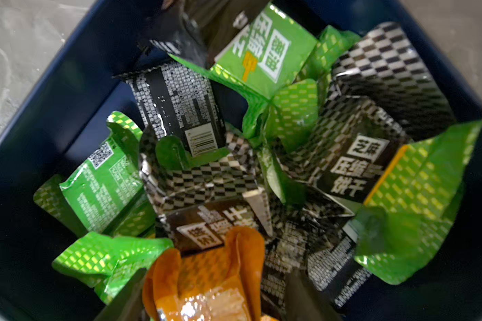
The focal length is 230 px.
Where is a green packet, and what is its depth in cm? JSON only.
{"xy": [406, 218], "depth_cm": 10.1}
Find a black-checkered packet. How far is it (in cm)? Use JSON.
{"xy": [381, 71], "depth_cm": 9.5}
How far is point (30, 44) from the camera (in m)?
0.14
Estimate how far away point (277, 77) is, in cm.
10.9
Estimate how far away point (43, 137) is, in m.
0.12
